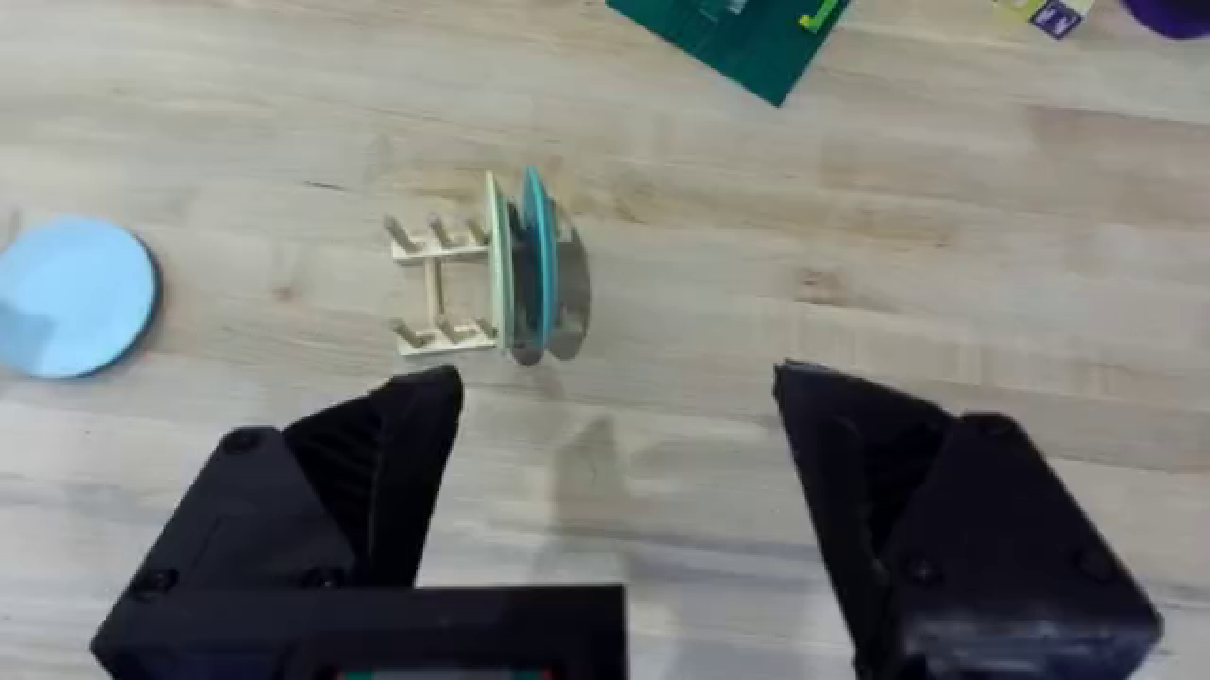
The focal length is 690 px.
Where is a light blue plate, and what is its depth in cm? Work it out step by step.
Position in the image: (78, 271)
Endpoints: (78, 218), (78, 374)
Size in the image = 374 - 218 = 156 px
Physical size: about 11.4 cm
Distance = focal length * physical size / size in the image = 690 * 11.4 / 156 = 50.4 cm
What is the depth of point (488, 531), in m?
0.464
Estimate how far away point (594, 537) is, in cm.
46.6
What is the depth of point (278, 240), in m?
0.500
